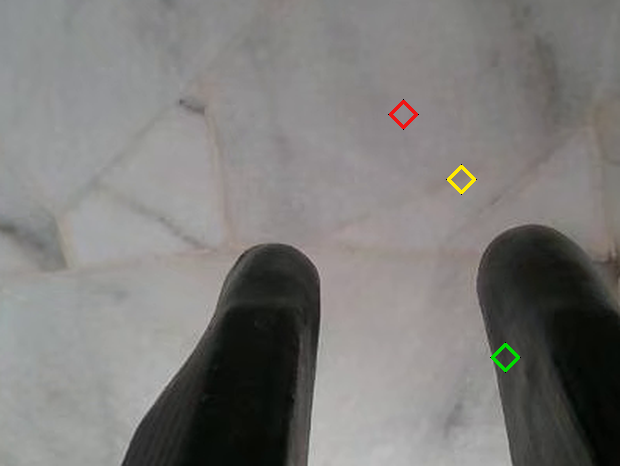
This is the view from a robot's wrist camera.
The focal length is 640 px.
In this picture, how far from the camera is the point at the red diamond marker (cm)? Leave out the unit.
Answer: 64.2
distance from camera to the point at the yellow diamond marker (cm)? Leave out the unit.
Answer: 62.9
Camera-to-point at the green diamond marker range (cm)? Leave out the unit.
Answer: 9.0
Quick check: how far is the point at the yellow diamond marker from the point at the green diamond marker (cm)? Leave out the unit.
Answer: 55.8
